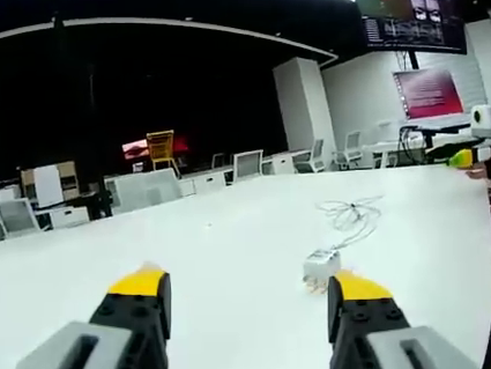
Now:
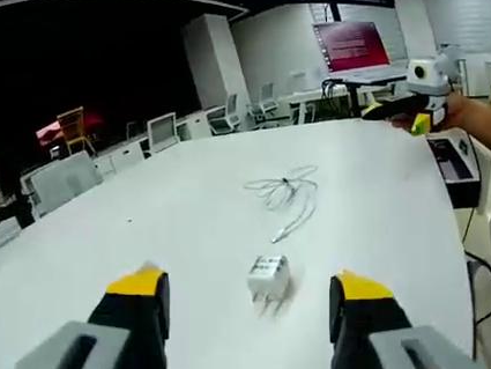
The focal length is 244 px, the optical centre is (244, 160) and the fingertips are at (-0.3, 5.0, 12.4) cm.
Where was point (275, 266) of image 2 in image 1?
[329, 256]
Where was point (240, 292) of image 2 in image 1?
[296, 276]
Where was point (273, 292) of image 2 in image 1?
[321, 276]
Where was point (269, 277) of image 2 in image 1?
[322, 262]
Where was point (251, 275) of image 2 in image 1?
[307, 260]
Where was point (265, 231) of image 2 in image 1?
[327, 240]
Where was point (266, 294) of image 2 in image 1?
[314, 278]
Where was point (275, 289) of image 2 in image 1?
[324, 274]
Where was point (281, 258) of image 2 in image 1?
[335, 252]
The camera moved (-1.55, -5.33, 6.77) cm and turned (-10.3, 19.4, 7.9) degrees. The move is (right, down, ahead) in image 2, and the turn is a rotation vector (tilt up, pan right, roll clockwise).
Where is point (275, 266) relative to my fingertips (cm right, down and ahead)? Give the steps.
Match in image 1: (329, 256)
Lens distortion: noticeable, but triangulation still works here
With the camera's turn undone = (329, 256) rotated by (10.3, -19.4, -7.9) degrees = (249, 198)
Shift in y = 198 - 266 = -68 px
Pixels from centre = 198 - 160 = 38 px
Depth = (focal length * move down - pixels from centre * move ahead) / shift = (244 * (-5.33) - 38 * 6.77) / (-68) = (-1300.52 - 257.26) / (-68) = -1557.78 / (-68) = 22.9 cm
Right of the camera: about 3.2 cm
Down from the camera: about 10.8 cm
From the fingertips = (right, down, depth) - fingertips = (3.2, 10.8, 22.9) - (-0.3, 5.0, 12.4) = (3.5, 5.8, 10.5) cm
Between the fingers? no
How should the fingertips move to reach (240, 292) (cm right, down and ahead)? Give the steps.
Match in image 1: (296, 276)
Lens distortion: noticeable, but triangulation still works here
With the camera's turn undone = (296, 276) rotated by (10.3, -19.4, -7.9) degrees = (223, 222)
Shift in y = 222 - 292 = -70 px
Pixels from centre = 222 - 160 = 62 px
Depth = (focal length * move down - pixels from centre * move ahead) / shift = (244 * (-5.33) - 62 * 6.77) / (-70) = (-1300.52 - 419.74) / (-70) = -1720.26 / (-70) = 24.6 cm
Right of the camera: about -0.4 cm
Down from the camera: about 14.8 cm
From the fingertips = (right, down, depth) - fingertips = (-0.4, 14.8, 24.6) - (-0.3, 5.0, 12.4) = (-0.1, 9.8, 12.2) cm
Between the fingers? no
